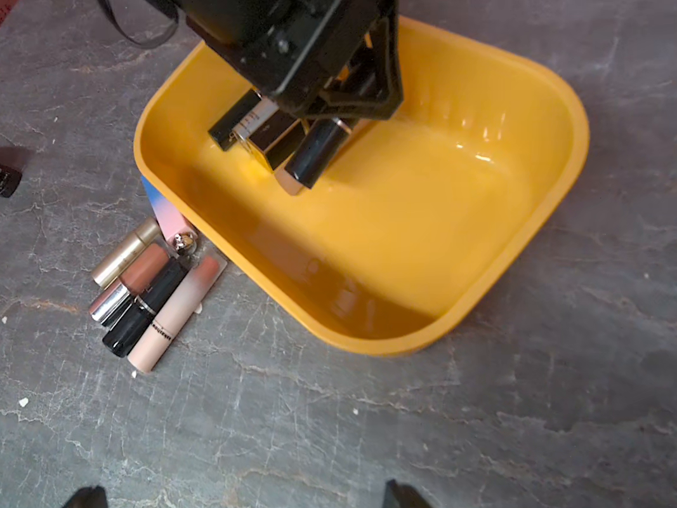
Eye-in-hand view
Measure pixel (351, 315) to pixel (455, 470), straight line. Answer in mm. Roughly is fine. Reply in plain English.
Straight line: 91 mm.
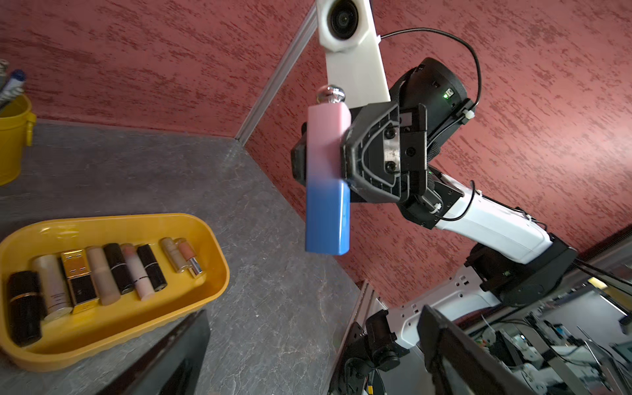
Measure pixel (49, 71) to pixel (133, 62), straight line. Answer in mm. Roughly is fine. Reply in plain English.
Straight line: 134 mm.
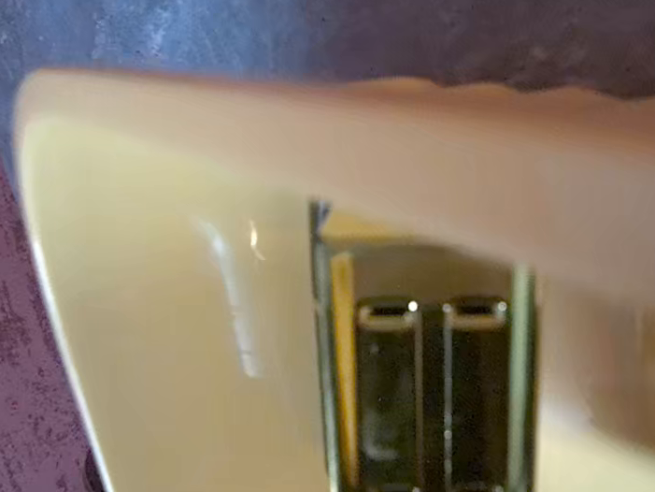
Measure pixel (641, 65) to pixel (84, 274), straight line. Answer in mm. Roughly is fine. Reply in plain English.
Straight line: 103 mm.
